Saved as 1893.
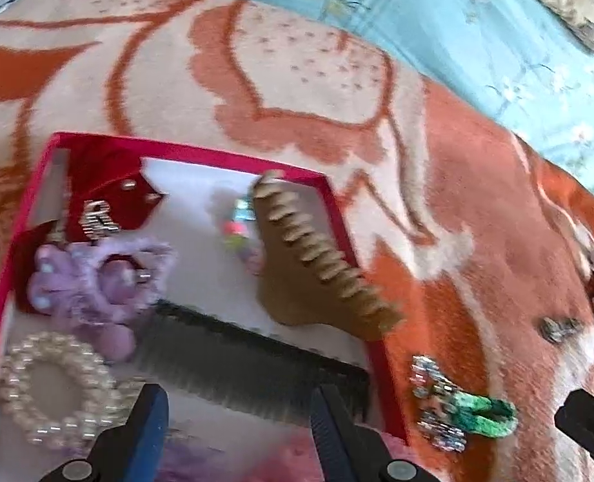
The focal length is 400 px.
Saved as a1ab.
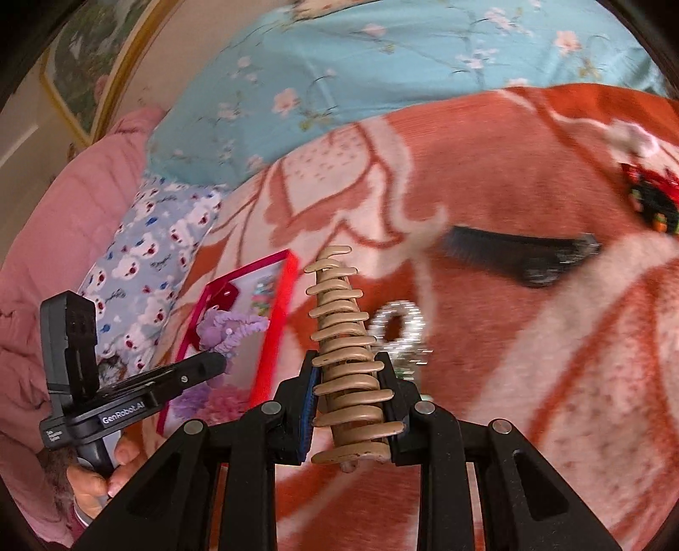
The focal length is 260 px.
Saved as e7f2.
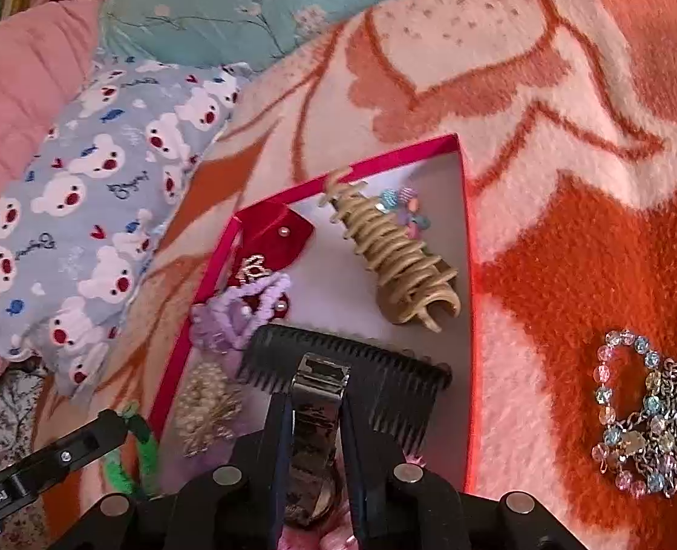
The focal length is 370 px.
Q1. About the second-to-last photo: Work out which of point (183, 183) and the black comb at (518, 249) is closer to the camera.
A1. Going with the black comb at (518, 249).

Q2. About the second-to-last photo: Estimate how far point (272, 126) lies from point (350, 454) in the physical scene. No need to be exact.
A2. Just about 23in.

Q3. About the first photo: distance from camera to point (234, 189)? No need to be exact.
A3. Its depth is about 12in.

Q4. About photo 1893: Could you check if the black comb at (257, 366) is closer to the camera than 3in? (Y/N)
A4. N.

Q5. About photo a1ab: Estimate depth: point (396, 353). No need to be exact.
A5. 8in or so.

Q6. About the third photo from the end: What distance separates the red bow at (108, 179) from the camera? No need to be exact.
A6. It's 9in away.

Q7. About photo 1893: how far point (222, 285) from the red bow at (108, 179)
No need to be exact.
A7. I get 4in.

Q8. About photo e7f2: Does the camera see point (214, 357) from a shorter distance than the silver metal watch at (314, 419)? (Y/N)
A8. N.

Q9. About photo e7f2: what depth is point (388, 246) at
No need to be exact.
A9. Roughly 7in.

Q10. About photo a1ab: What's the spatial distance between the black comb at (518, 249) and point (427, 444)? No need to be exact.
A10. 8in or so.

